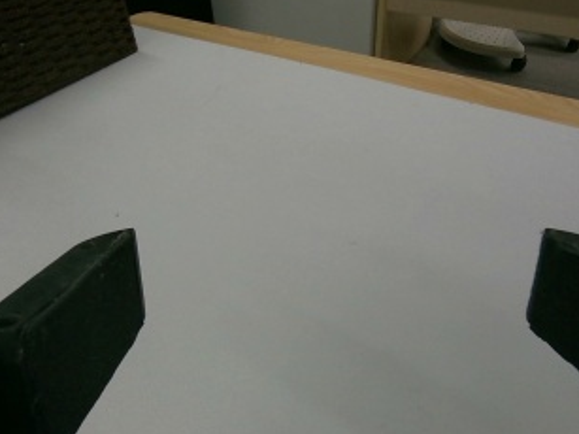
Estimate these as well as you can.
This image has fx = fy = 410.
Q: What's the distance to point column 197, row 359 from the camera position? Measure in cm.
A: Its depth is about 22.4 cm.
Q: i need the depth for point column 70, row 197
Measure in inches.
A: Depth: 13.1 in.
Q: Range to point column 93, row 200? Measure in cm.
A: Roughly 32.8 cm from the viewpoint.
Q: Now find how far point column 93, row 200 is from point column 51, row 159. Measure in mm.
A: The distance is about 85 mm.
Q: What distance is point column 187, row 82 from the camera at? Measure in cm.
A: Approximately 46.7 cm.
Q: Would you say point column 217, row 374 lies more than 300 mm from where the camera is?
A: No.
